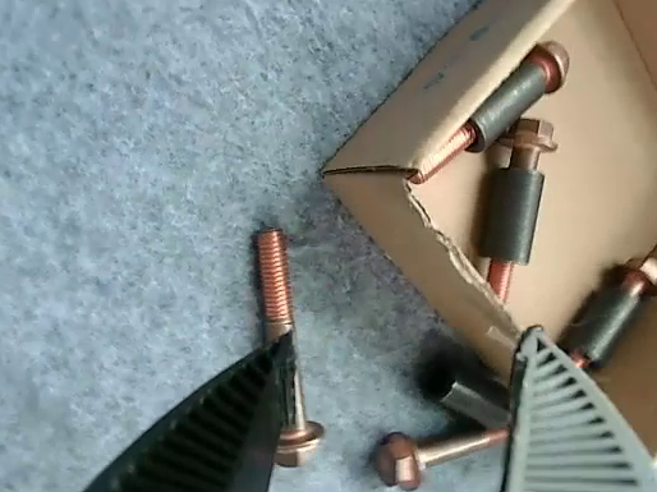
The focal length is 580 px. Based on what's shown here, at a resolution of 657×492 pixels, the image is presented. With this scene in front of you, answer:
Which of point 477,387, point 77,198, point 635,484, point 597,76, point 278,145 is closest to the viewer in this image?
point 635,484

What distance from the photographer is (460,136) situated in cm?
20.1

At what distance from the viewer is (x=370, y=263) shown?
203 millimetres

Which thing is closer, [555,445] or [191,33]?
[555,445]

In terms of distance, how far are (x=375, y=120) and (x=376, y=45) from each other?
0.029m

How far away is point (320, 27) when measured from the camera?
0.189 meters

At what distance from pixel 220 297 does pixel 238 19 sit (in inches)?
3.32

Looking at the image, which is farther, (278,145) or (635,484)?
(278,145)

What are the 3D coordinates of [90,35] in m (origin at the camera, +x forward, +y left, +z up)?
(0.159, 0.065, 0.057)

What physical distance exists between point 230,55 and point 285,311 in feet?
0.262

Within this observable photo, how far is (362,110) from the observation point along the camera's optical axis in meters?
0.198

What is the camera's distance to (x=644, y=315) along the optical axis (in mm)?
250

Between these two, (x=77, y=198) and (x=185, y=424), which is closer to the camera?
(x=185, y=424)

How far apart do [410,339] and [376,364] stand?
0.017m

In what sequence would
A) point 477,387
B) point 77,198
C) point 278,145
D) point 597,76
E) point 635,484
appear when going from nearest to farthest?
point 635,484
point 77,198
point 278,145
point 477,387
point 597,76

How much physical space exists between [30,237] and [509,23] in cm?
14.6

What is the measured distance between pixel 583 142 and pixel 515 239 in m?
0.067

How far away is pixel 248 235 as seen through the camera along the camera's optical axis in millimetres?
182

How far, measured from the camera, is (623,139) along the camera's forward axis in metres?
0.256

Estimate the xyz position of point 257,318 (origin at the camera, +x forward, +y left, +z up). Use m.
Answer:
(0.185, 0.023, -0.024)

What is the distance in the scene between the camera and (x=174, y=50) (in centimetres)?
16.9

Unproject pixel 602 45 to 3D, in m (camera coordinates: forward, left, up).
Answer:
(0.245, -0.114, 0.084)

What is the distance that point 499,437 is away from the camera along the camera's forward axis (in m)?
0.225
